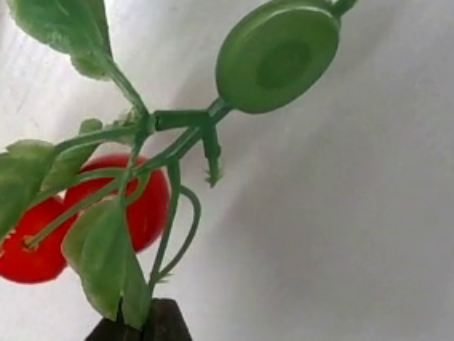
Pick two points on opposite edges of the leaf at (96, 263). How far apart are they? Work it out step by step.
Physical size ~ 1.2 cm
Endpoints: (74, 269), (133, 254)
Size in the image = sqrt((133 - 74)**2 + (269 - 254)**2) = 61 px
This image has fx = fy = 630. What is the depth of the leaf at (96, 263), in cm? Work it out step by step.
Distance = focal length * physical size / size in the image = 630 * 1.2 / 61 = 12.4 cm
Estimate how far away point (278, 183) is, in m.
0.189
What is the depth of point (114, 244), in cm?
12.3
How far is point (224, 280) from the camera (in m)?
0.207
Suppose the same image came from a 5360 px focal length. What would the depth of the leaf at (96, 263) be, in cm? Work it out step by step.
Distance = focal length * physical size / size in the image = 5360 * 1.2 / 61 = 105.4 cm
